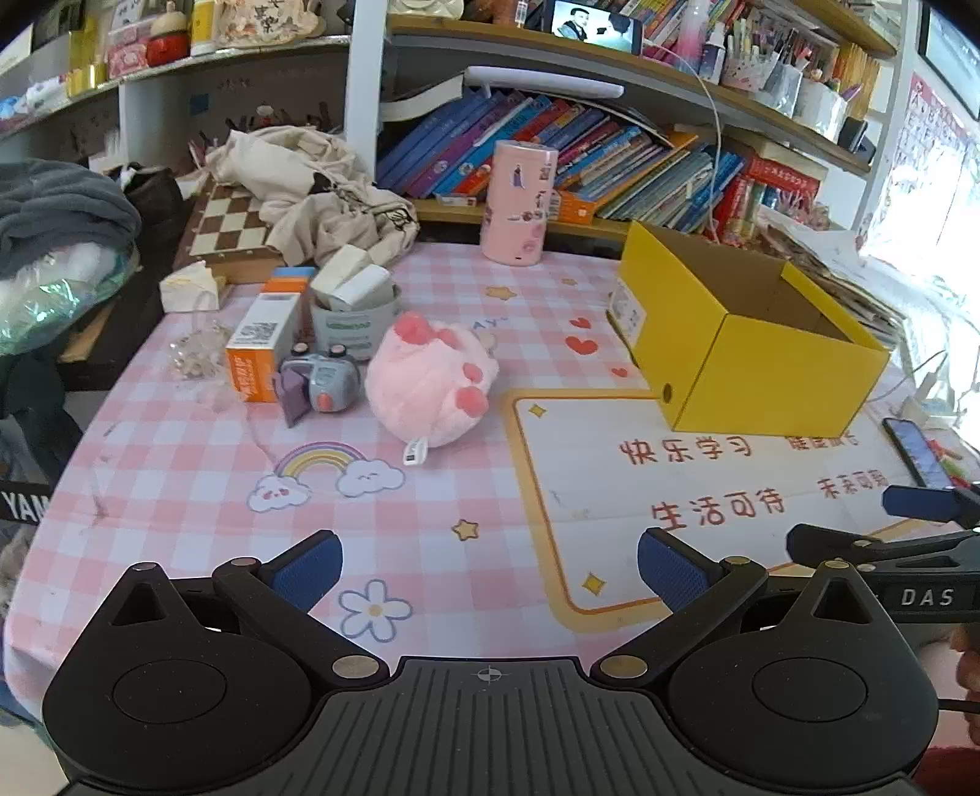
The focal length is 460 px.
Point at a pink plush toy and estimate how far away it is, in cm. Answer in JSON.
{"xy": [432, 380], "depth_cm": 28.5}
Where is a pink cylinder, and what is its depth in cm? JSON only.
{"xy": [518, 202], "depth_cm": 53.4}
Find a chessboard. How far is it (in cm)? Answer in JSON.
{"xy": [230, 227], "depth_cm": 45.3}
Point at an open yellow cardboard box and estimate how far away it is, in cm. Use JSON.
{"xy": [754, 343], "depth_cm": 31.4}
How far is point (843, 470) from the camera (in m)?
0.372
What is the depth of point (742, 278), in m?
0.497
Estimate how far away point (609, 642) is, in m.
0.232
